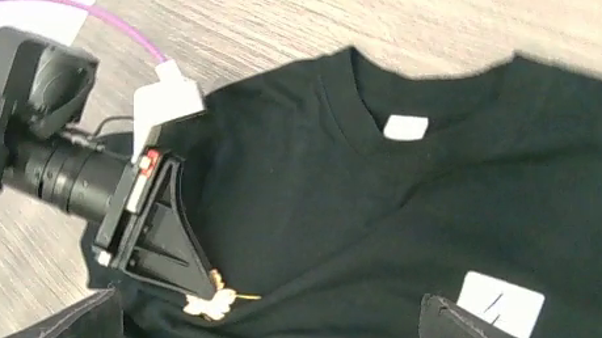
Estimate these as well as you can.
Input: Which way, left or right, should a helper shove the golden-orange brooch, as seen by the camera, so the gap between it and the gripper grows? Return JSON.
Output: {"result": "left"}
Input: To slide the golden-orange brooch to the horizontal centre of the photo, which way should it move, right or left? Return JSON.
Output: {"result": "right"}
